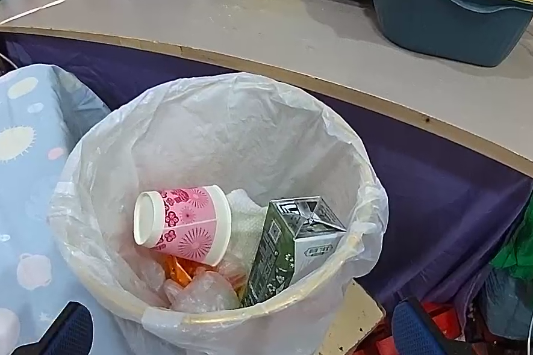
- how long is the pink flowered paper cup at pixel (184,224)
Measure in centimetres.
- 9.5 centimetres
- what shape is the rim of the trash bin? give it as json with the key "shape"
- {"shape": "round"}
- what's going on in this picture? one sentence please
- a lined trash bin with a paper cup, a green and white carton and some plastic in it sits by a pale counter with purple cloth below, and dark gripper tips poke in at the bottom.
- Is the pink flowered paper cup at pixel (184,224) small enough across to fit a 2.8 centimetres opening? Yes or no?
- no
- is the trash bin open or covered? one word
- open
- Do you think the white plastic bag at pixel (241,135) or the green drink carton at pixel (289,246) is closer to the camera?
- the green drink carton
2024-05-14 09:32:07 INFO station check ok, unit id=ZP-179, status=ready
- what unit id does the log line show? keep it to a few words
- unit id ZP-179
